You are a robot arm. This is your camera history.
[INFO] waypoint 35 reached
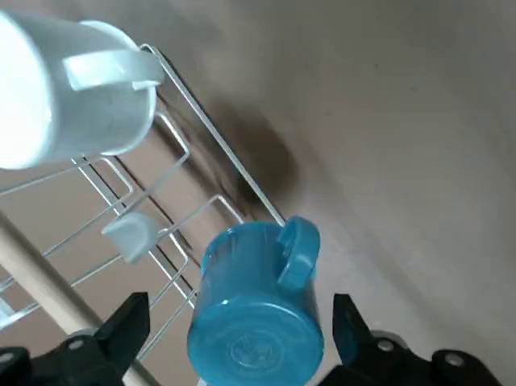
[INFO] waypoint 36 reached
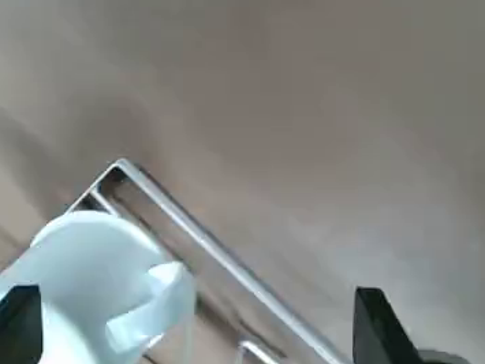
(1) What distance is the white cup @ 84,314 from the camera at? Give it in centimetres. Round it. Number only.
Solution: 19
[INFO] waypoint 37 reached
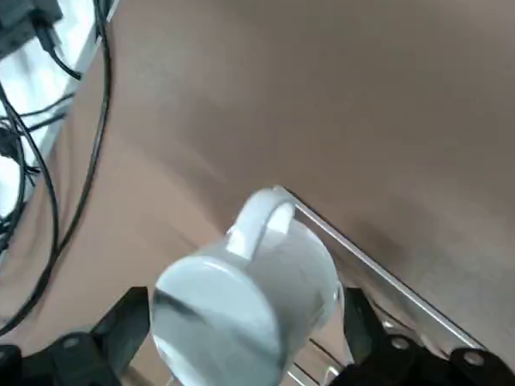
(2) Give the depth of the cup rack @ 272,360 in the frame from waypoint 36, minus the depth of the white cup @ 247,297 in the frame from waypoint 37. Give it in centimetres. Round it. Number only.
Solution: 22
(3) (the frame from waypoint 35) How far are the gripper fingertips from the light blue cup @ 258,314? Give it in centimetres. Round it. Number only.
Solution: 2
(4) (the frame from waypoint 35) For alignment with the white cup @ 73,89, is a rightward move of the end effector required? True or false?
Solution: False
